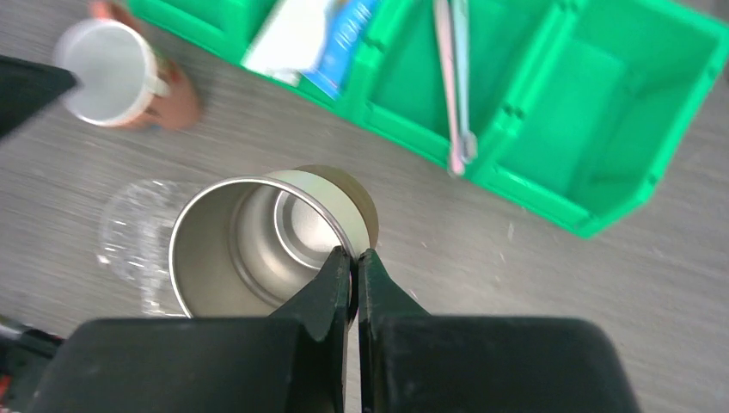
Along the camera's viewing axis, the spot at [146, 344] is 3.2 centimeters out.
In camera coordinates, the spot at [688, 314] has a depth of 35.4 centimeters.
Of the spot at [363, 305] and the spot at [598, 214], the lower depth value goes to the spot at [363, 305].
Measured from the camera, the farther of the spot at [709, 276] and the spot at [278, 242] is the spot at [709, 276].
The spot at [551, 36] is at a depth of 28.2 centimeters.
